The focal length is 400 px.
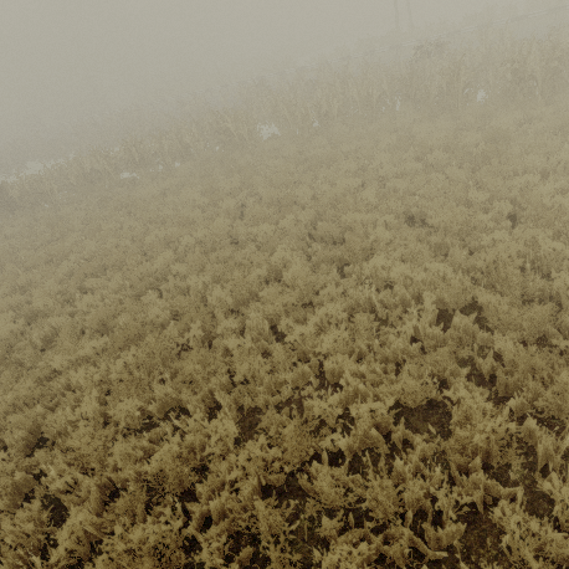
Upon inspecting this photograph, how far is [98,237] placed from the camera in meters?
12.2

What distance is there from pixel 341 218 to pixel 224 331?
4241 mm

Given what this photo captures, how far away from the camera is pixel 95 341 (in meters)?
7.30

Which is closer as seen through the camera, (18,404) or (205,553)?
(205,553)

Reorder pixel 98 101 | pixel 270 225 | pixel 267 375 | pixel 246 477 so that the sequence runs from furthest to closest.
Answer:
pixel 98 101
pixel 270 225
pixel 267 375
pixel 246 477

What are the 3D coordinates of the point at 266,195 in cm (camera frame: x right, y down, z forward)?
(-51, -253, 1131)

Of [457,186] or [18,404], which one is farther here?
[457,186]

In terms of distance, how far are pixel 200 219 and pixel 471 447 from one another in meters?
9.19

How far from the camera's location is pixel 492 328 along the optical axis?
18.9 feet

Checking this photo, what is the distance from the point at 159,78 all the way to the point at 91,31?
1598 centimetres

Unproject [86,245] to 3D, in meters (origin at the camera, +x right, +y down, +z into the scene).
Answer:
(-5.95, -1.18, 12.02)

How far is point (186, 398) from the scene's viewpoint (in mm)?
5876

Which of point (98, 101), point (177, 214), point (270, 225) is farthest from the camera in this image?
point (98, 101)

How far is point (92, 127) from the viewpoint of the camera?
32.3 m

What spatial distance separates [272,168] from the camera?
45.2 ft

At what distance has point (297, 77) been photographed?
23.0m

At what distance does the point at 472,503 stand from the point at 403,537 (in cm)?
87

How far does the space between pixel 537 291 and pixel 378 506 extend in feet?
13.5

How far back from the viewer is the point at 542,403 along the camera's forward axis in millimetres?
4270

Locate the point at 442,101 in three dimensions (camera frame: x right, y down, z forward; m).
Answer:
(5.71, -6.61, 14.25)

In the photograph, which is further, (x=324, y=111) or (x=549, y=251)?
(x=324, y=111)
